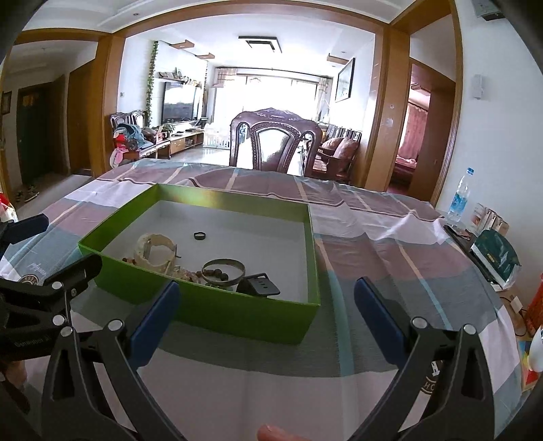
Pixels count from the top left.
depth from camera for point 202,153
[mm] 4104 mm
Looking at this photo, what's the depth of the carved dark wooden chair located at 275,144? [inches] 37.9 in
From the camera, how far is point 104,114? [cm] 206.4 cm
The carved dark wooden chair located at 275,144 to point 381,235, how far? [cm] 70.6 cm
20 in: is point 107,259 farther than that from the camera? nope
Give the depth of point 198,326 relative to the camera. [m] 0.196 m
